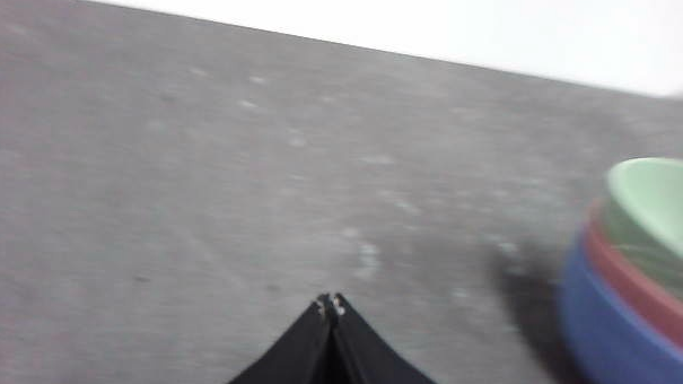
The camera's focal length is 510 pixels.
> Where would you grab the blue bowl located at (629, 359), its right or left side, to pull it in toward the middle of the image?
left
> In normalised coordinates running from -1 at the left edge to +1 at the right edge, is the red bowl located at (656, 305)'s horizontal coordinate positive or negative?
positive
